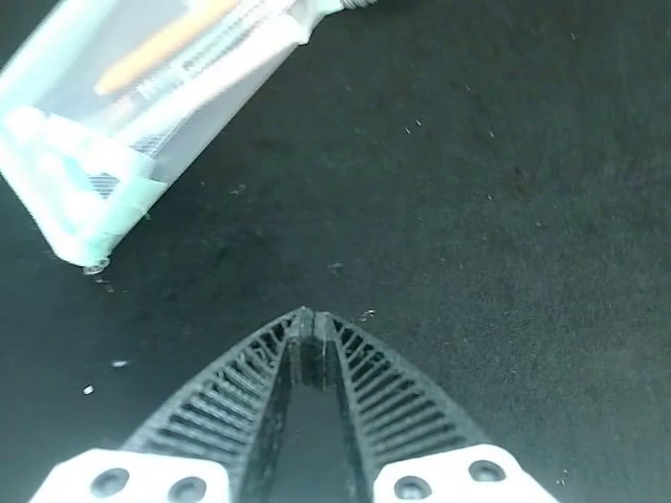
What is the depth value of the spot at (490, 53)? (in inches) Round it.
9 inches
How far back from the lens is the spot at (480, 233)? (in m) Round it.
0.22 metres
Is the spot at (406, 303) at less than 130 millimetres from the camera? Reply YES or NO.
NO
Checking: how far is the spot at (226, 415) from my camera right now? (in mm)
93 millimetres
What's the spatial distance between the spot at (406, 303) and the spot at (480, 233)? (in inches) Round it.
2 inches
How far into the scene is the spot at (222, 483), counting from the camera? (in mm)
74 millimetres
